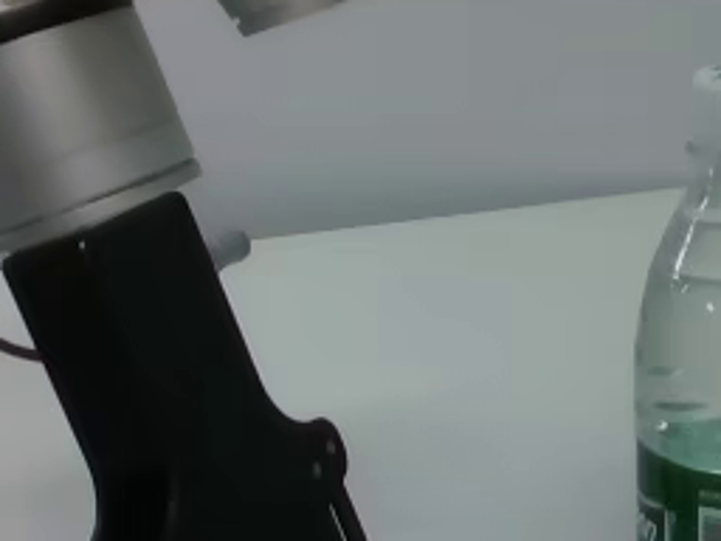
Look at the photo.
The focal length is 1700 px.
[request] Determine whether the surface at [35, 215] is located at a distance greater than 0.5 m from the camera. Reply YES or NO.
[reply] NO.
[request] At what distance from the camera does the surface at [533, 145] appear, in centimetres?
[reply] Approximately 94.7 cm.
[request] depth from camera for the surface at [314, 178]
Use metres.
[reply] Approximately 0.933 m.
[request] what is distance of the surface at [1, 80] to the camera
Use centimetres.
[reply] Approximately 37.2 cm.
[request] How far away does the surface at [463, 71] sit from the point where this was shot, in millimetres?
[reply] Approximately 924 mm.
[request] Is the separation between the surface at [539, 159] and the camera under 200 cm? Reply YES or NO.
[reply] YES.
